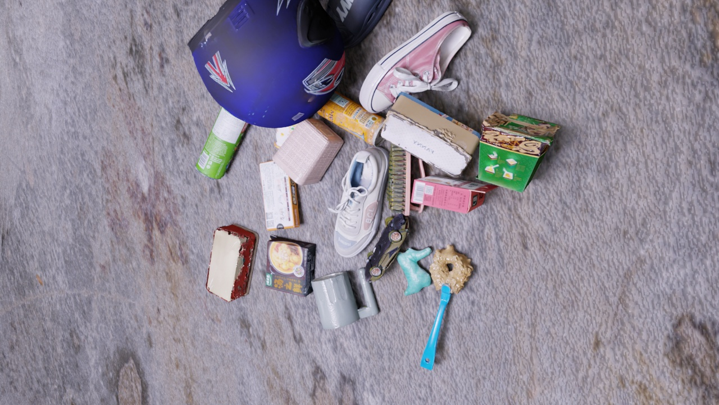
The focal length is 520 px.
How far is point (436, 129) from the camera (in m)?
0.89
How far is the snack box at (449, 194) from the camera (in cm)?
92.0
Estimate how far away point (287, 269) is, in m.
1.13
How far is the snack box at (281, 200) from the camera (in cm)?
113.4
